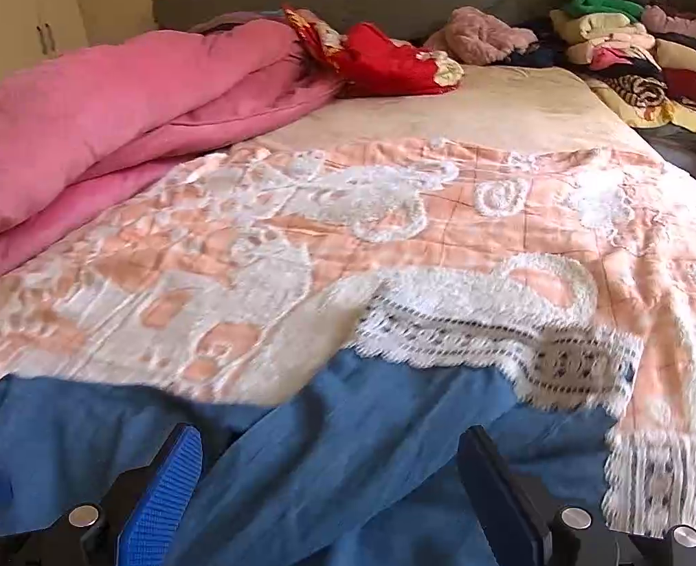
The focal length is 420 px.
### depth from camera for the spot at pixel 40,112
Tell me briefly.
44.7 centimeters, roughly.

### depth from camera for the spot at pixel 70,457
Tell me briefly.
22.3 centimeters, roughly.

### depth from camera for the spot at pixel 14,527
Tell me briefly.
17.8 centimeters, roughly.

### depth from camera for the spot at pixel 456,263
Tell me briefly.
37.5 centimeters, roughly.

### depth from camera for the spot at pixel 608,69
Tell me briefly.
117.5 centimeters, roughly.

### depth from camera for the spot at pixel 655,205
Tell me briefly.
42.9 centimeters, roughly.

